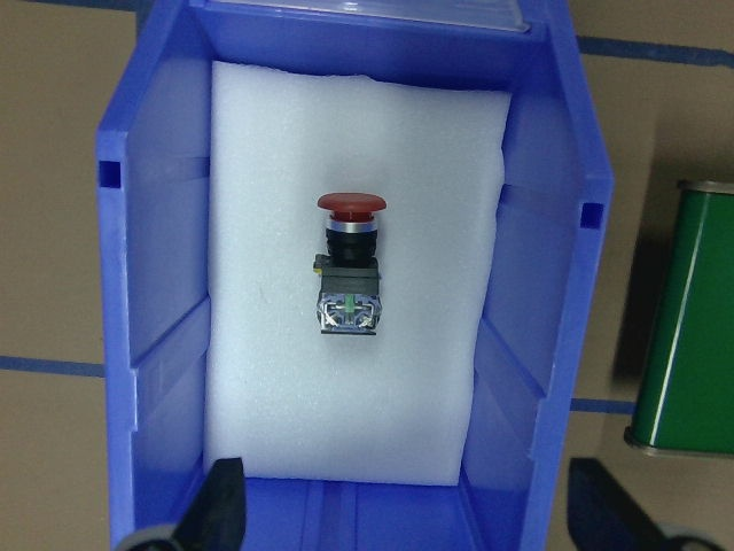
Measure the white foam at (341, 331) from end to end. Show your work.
True size ≈ 25.7 cm
Opposite edges: (330, 479), (361, 78)
Size in pixels = √((361 - 330)² + (479 - 78)²) = 402 px
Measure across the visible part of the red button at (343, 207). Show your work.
True size ≈ 3.6 cm
Opposite edges: (320, 207), (385, 207)
Size in pixels = 385 - 320 = 65 px
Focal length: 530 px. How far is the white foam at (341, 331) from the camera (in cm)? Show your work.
Depth = focal length × true size / size in pixels = 530 × 25.7 / 402 = 33.9 cm
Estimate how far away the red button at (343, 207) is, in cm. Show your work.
Depth = focal length × true size / size in pixels = 530 × 3.6 / 65 = 29.4 cm
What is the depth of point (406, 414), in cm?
35.0
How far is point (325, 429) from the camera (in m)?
0.35
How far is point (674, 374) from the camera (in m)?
0.31
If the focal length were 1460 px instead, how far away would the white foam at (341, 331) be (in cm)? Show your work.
Depth = focal length × true size / size in pixels = 1460 × 25.7 / 402 = 93.3 cm
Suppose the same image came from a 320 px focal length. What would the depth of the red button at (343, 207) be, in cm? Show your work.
Depth = focal length × true size / size in pixels = 320 × 3.6 / 65 = 17.7 cm
